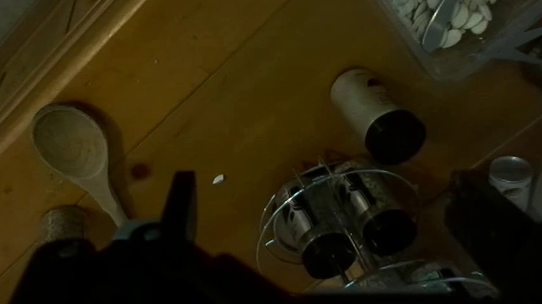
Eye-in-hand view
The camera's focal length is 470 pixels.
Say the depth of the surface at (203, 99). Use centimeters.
40.0 cm
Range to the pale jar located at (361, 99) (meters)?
0.391 m
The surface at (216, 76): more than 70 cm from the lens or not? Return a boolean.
false
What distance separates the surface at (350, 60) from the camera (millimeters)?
419 mm
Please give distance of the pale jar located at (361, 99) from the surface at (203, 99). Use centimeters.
13.2 cm
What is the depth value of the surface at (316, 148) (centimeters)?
47.3 cm
